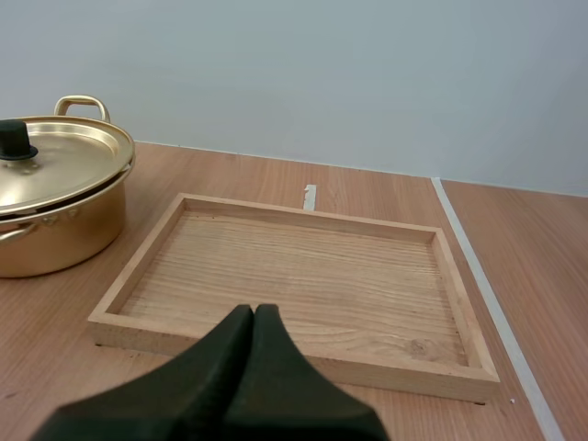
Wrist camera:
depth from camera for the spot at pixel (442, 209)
The camera is 17 in from the spot at pixel (442, 209).

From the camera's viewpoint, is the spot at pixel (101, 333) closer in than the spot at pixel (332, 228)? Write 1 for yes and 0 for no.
1

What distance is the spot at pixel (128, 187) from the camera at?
Close to 16 in.

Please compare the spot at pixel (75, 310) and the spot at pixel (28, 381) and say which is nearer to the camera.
The spot at pixel (28, 381) is closer to the camera.

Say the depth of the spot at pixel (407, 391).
9 in.

